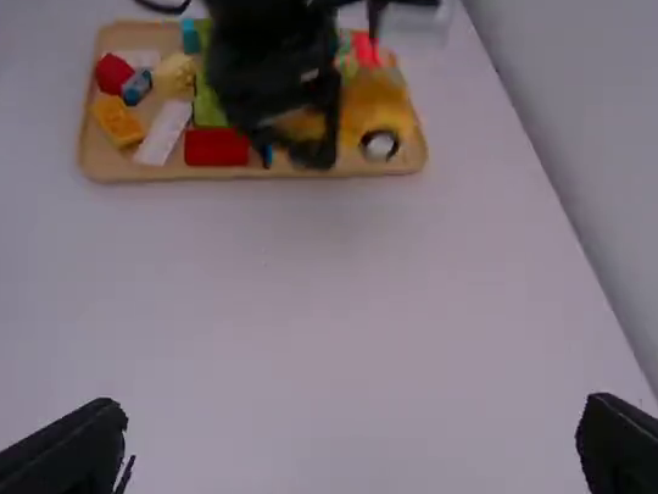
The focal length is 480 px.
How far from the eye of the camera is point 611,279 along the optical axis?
1.666 ft

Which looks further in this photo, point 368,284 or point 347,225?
point 347,225

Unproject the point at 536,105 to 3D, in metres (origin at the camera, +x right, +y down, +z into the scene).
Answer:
(0.279, -0.190, 0.627)

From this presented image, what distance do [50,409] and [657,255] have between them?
552 mm

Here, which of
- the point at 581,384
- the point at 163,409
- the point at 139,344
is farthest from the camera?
the point at 581,384

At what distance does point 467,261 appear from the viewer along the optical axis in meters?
0.490

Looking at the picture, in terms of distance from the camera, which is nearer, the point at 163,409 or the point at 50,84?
the point at 163,409

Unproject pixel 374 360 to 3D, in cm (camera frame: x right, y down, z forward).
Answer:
(4.0, 10.0, 41.9)

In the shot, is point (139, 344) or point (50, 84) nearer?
point (139, 344)

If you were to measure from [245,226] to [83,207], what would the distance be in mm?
155

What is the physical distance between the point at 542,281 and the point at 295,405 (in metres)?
0.285

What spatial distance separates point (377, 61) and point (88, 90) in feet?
1.161

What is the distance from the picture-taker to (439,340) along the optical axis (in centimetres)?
43.7

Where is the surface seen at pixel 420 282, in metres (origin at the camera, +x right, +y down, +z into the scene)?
(0.091, 0.035, 0.470)

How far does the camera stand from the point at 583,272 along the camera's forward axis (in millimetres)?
502

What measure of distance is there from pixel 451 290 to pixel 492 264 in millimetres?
61

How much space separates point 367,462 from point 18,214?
1.267 feet

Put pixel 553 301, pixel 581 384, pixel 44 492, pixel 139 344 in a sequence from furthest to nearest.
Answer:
pixel 553 301, pixel 581 384, pixel 139 344, pixel 44 492

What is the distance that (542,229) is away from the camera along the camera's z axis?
0.528 metres

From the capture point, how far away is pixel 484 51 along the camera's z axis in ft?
2.317

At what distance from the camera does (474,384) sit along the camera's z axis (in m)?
0.418

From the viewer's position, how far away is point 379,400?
400 mm

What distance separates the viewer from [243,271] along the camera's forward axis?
1.482ft
